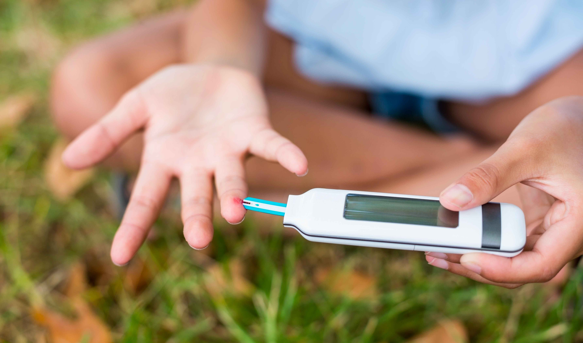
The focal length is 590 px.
est. length of the gray lcd screen seen at (399, 210) (cm) = 5.9
the white plastic casing real width (cm) = 2.7
the gray lcd screen seen at (399, 210)_width (cm) = 1.3
longest extent of the white plastic casing (cm) = 12.2
